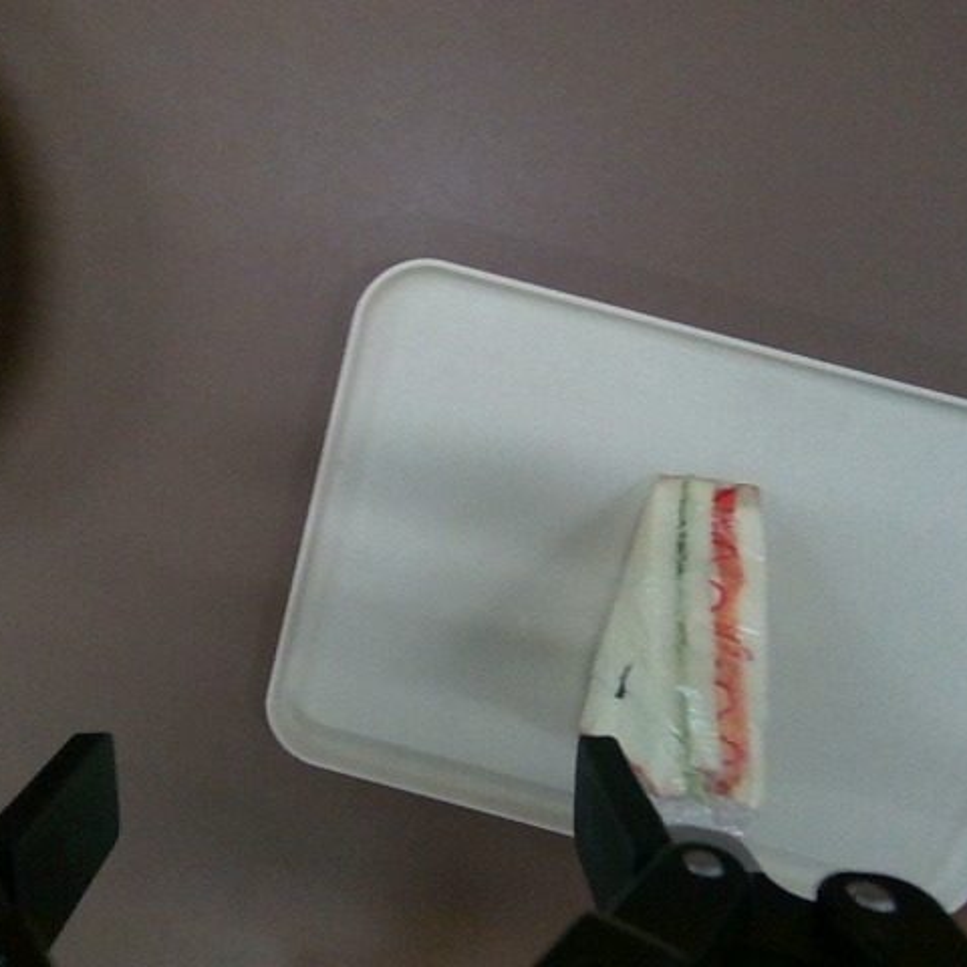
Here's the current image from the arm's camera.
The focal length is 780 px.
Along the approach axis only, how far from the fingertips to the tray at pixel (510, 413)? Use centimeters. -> approximately 22.0 centimeters
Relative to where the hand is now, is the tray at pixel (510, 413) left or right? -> right
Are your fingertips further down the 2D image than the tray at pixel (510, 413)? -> yes
